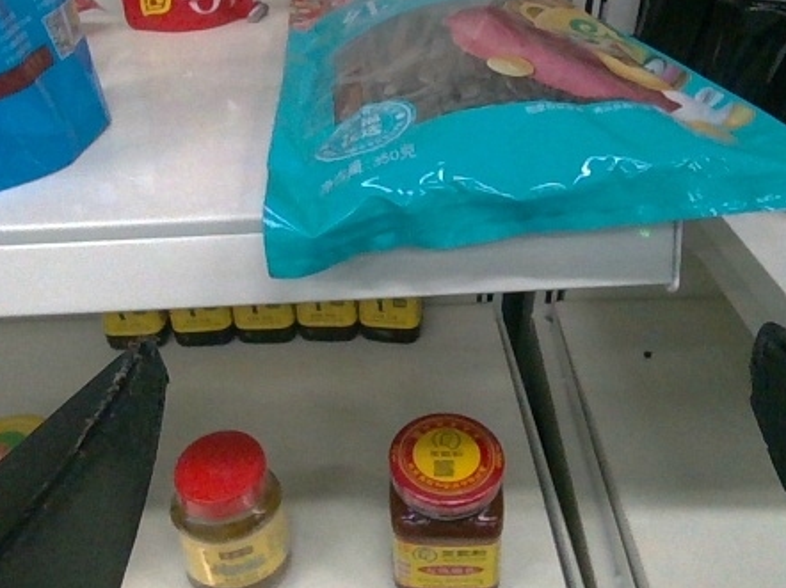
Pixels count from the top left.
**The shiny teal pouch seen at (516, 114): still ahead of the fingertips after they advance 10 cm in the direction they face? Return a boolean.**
True

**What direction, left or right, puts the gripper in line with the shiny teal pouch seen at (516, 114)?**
right

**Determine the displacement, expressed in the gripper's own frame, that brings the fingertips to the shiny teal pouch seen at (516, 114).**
4.1 cm to the right, 3.5 cm down and 17.5 cm forward

